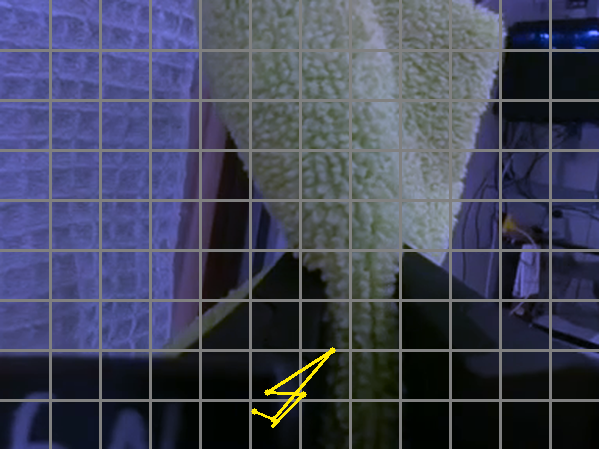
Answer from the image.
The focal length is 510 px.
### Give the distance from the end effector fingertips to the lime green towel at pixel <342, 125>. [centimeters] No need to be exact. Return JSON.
{"value_cm": 4}

